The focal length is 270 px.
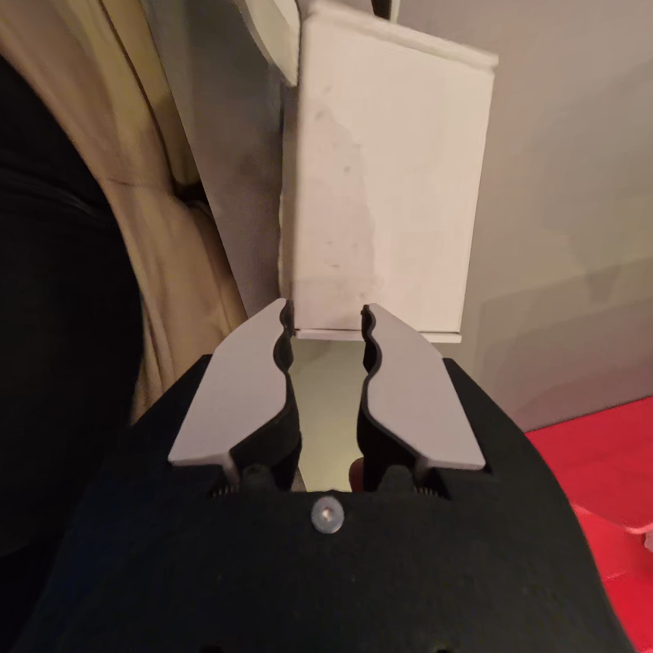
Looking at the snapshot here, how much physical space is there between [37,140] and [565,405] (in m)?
0.41

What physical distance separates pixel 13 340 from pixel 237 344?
0.09m

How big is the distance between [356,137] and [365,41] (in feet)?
0.14

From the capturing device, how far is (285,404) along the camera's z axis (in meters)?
0.08

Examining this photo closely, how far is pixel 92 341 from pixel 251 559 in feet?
0.51

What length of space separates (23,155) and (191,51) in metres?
0.12

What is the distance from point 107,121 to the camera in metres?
0.19

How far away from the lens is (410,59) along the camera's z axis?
13.5cm

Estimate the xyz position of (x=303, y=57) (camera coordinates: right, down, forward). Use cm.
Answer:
(-1.1, -12.6, 12.8)

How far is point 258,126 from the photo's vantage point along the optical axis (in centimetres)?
18.8

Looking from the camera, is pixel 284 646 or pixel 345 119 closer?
pixel 284 646

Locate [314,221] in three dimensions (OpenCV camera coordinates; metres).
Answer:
(-0.006, -0.054, 0.142)

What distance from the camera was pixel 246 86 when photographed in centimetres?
18.4

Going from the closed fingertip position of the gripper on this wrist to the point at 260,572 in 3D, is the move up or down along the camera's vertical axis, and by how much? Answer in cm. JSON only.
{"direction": "down", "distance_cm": 4.8}

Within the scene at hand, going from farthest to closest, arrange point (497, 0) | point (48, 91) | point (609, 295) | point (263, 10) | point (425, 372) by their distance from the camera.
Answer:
1. point (609, 295)
2. point (497, 0)
3. point (48, 91)
4. point (263, 10)
5. point (425, 372)

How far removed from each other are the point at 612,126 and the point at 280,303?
0.962 ft

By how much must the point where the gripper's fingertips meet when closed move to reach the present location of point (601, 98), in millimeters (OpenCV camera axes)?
(207, -162, 63)

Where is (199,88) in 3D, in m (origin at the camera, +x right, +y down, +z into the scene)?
(-0.084, -0.157, 0.181)

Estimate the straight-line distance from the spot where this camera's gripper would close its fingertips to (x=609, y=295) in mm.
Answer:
256

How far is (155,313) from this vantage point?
19.5 cm

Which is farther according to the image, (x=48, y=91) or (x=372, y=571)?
(x=48, y=91)

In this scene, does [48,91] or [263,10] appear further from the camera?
[48,91]

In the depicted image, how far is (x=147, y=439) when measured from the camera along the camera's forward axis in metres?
0.07

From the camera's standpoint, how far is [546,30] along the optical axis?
19.6cm

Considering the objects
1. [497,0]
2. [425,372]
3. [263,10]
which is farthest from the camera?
[497,0]

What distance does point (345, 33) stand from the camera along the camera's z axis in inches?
5.05

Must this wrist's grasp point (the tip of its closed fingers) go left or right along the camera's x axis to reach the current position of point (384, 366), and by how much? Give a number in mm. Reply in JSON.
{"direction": "right", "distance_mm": 19}
